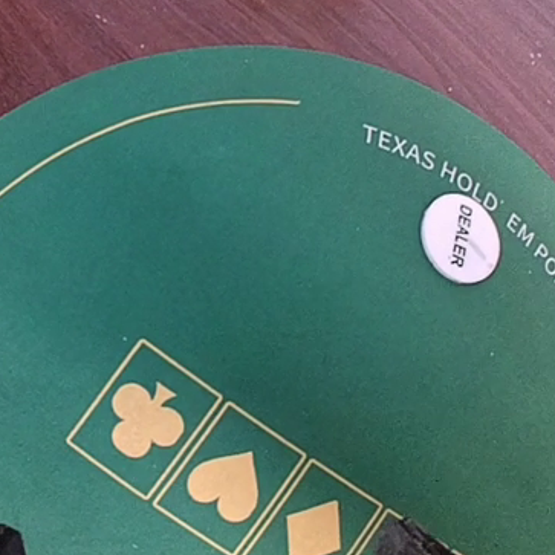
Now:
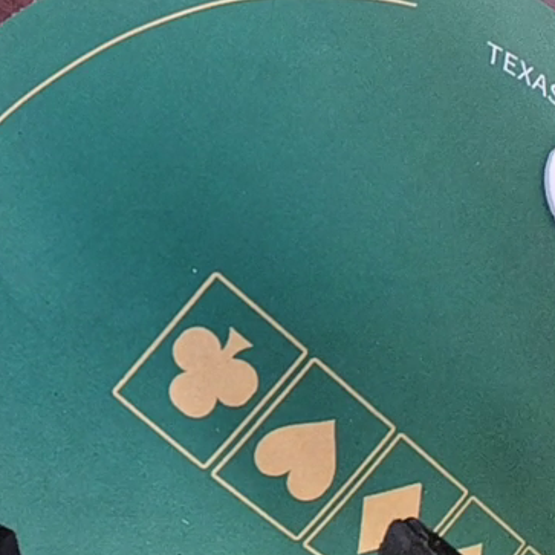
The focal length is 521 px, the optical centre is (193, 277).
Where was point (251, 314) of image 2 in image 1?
[173, 370]
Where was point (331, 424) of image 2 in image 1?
[249, 455]
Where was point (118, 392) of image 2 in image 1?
[71, 440]
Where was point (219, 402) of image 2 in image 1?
[153, 444]
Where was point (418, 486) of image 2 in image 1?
[334, 503]
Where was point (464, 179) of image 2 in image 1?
[346, 244]
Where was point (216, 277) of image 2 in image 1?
[142, 343]
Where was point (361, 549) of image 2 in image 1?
out of view
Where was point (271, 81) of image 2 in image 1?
[178, 182]
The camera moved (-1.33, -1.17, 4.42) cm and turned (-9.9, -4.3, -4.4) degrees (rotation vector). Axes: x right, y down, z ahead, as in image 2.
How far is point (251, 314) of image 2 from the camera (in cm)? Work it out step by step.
Match in image 1: (173, 370)
Lens distortion: small
Corrected for the turn = (173, 370) rotated by (9.9, 4.3, 4.4) degrees = (209, 279)
Shift in x = 209 - 251 = -42 px
Pixels from centre = 209 - 193 = 16 px
Depth = (focal length * move right - pixels from centre * move ahead) / shift = (521 * (-1.33) - 16 * 4.42) / (-42) = (-692.93 - 70.72) / (-42) = -763.65 / (-42) = 18.2 cm
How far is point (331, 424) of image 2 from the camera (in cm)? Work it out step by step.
Match in image 1: (249, 455)
Lens distortion: too large to triangulate
Estimated depth ≈ 17.5 cm
